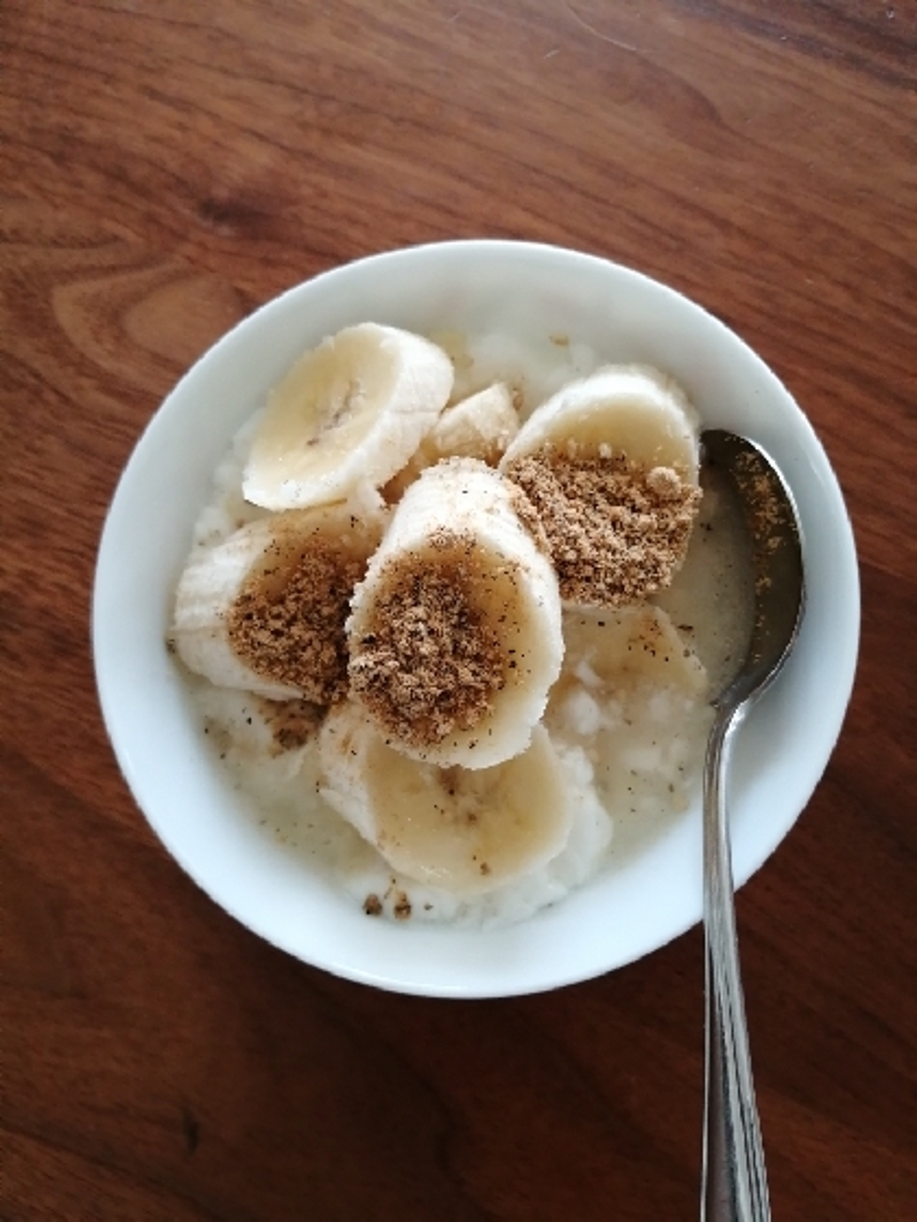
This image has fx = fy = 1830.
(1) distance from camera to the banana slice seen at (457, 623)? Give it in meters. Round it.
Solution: 0.31
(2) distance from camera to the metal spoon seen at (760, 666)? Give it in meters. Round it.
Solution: 0.33
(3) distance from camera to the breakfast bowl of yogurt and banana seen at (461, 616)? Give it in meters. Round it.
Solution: 0.31
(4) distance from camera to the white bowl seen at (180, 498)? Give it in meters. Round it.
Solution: 0.34
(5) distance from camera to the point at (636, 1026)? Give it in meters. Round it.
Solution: 0.35
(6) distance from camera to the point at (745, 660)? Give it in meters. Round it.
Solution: 0.34
